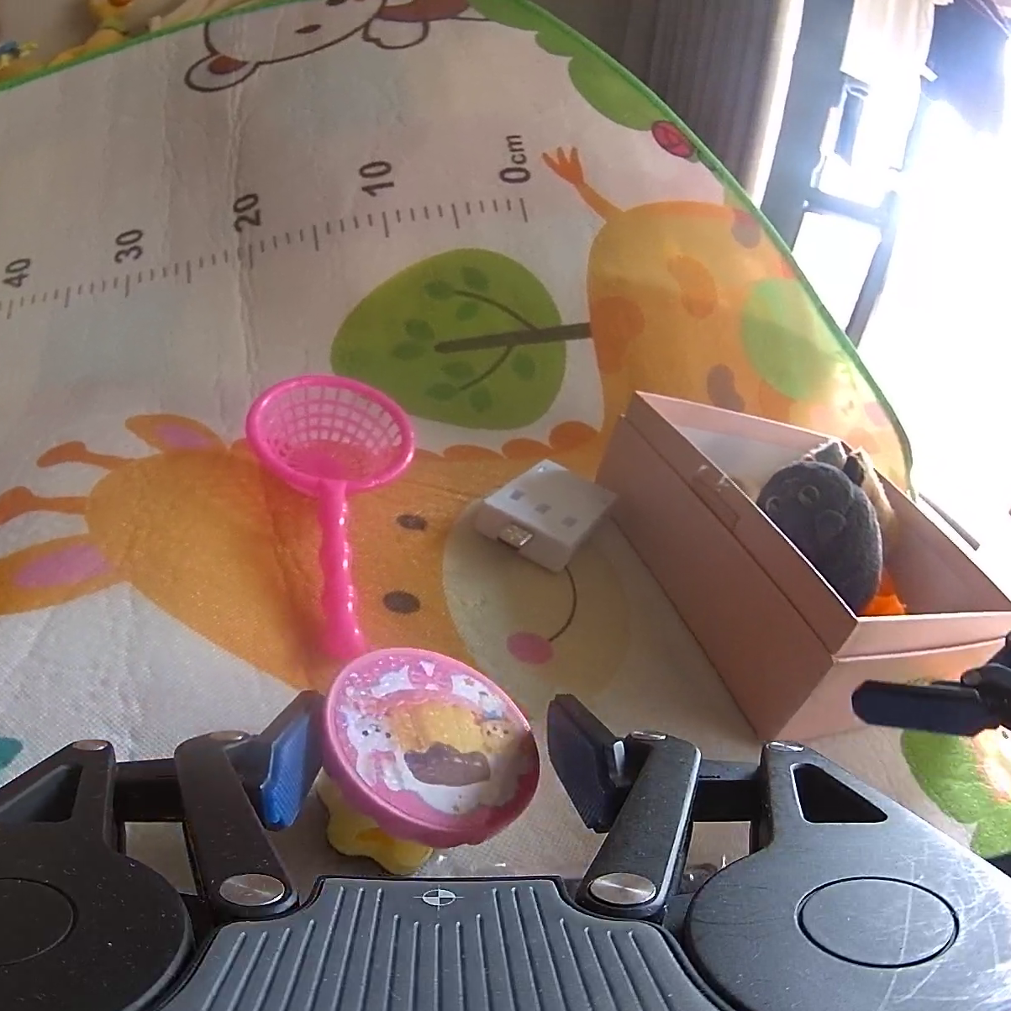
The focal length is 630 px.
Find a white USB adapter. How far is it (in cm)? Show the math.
Position in the image: (545, 511)
Endpoints: (500, 487), (588, 536)
Span in the image = sqrt((588 - 500)**2 + (536 - 487)**2) = 101 px
True span ~ 5.1 cm
Depth = focal length * true span / span in the image = 630 * 5.1 / 101 = 31.8 cm
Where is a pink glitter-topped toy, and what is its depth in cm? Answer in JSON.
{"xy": [429, 746], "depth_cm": 12.2}
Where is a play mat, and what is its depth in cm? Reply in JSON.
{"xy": [163, 210], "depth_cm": 41.2}
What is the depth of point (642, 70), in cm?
76.6
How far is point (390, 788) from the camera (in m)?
0.114
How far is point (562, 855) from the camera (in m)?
0.173
